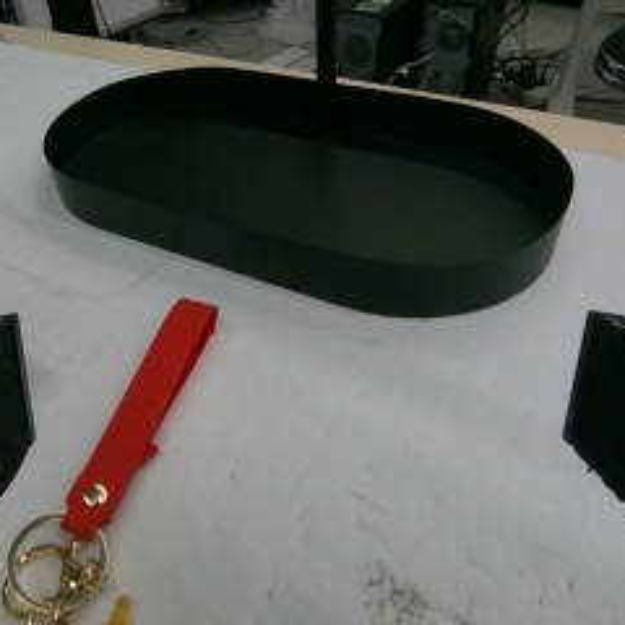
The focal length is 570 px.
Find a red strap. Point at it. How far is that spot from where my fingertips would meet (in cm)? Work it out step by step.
Where the fingertips would meet: pixel (281, 344), depth: about 11.2 cm
Red strap: pixel (123, 449), depth: about 19.9 cm
Forward = object depth - fingertip depth = 19.9 - 11.2 = 8.7 cm
Right of the fingertips: about -4.8 cm
Down from the fingertips: about 4.2 cm
Distance = sqrt(forward^2 + right^2 + down^2) = sqrt(8.7^2 + (-4.8)^2 + 4.2^2) = 10.8 cm
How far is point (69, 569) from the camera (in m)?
0.176
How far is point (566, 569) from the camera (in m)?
0.167
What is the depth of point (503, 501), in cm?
18.3
